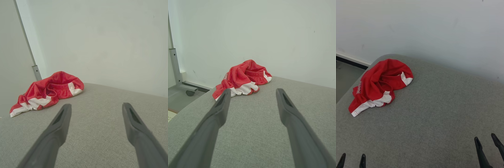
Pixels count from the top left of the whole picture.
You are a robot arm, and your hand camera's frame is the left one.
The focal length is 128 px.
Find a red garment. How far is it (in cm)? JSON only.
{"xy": [49, 92], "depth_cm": 45.9}
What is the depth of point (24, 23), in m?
0.982
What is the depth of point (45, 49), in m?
1.031
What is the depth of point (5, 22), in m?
0.890
